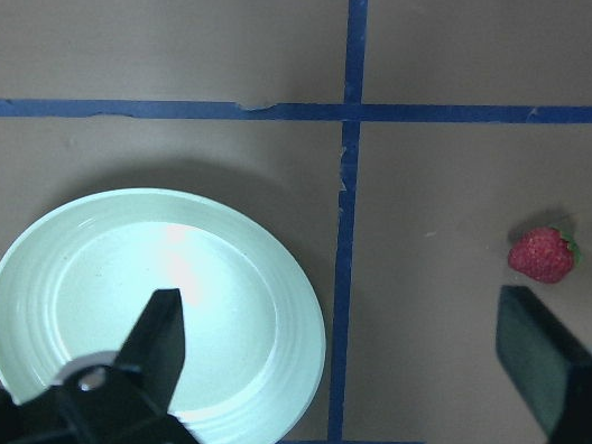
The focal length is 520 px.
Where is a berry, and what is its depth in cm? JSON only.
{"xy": [545, 255], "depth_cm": 28.6}
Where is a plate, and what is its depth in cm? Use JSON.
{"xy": [74, 283], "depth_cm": 31.1}
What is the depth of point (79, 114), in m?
0.286
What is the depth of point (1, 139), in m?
0.291
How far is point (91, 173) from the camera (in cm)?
29.7
